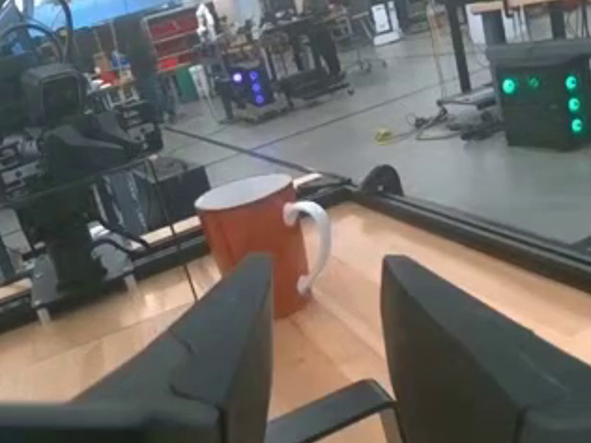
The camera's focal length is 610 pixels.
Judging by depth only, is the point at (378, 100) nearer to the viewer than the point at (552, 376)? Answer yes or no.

no

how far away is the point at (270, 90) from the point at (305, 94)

0.30 m

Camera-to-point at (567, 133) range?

3.23 m

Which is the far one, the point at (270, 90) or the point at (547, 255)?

the point at (270, 90)

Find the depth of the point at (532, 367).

0.07 m

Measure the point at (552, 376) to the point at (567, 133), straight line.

3.49 m

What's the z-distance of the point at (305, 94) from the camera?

5.06 m

